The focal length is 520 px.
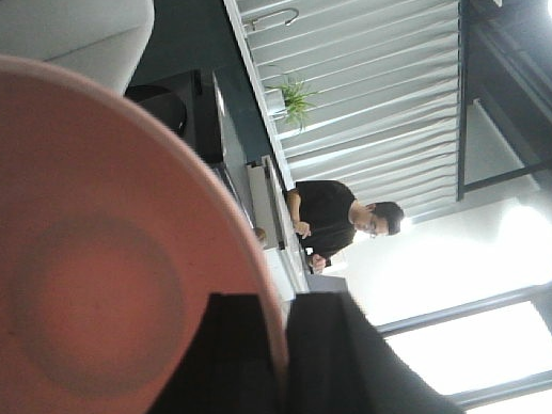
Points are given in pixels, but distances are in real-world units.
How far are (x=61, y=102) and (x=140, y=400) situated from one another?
0.308 feet

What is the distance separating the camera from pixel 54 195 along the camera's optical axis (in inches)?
6.38

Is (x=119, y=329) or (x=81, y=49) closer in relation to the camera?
(x=119, y=329)

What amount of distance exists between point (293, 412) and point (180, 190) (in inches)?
2.71

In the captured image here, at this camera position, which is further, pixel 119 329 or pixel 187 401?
pixel 119 329

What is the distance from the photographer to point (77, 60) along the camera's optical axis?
97.6 cm

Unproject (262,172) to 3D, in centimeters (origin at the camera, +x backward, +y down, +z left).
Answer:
(-233.7, -15.5, 6.2)

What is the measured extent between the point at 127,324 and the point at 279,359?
8.7 cm

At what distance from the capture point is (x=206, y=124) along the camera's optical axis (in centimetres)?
188.7

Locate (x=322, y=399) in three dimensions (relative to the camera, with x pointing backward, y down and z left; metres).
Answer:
(-0.090, 0.032, -0.008)

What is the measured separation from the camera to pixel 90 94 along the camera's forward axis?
115 millimetres

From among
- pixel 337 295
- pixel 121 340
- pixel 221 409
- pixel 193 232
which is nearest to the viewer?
pixel 221 409

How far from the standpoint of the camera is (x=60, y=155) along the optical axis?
0.490 ft

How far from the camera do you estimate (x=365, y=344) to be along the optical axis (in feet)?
0.313

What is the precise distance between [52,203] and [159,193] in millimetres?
40

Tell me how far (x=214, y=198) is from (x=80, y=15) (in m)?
0.987

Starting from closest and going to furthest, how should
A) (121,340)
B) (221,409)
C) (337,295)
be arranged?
(221,409), (337,295), (121,340)

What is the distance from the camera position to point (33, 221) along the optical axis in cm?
16.6

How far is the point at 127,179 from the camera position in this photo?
150 millimetres

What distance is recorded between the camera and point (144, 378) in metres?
0.167

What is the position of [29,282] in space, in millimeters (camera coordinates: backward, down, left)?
(-172, 24, 80)

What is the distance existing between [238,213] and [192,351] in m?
0.029

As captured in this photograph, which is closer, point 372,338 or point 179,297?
point 372,338
